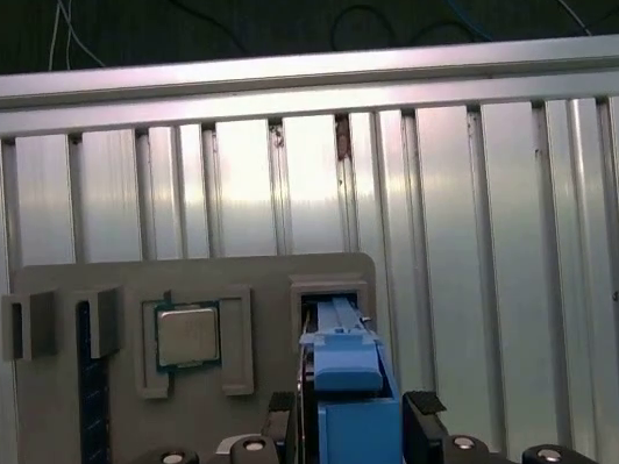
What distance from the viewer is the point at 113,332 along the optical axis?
0.26 m

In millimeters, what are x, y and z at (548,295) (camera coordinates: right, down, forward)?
(145, 39, 275)

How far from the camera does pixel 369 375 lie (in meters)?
0.12

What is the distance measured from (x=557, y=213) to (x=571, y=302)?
5.5cm

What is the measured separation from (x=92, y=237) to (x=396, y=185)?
18.4 cm

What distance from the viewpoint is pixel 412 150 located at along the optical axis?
11.01 inches

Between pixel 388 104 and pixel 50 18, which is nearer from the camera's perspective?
pixel 388 104

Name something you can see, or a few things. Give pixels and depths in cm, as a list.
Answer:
- fixture plate (58, 286): 26.5 cm
- processor chip (187, 336): 25.6 cm
- memory stick (93, 395): 24.9 cm
- disk (354, 415): 12.0 cm

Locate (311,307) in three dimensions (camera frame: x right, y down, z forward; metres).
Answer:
(0.001, 0.038, 0.234)

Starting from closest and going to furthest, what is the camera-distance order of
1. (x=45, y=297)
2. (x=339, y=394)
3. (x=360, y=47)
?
(x=339, y=394)
(x=45, y=297)
(x=360, y=47)

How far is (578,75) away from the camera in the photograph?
0.904 feet

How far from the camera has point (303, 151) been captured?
277mm

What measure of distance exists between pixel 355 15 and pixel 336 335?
113.7 cm

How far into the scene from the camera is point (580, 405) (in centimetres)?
27.1

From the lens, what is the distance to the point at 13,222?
27.9 cm

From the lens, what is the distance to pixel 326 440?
119 millimetres

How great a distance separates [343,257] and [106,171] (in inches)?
5.91
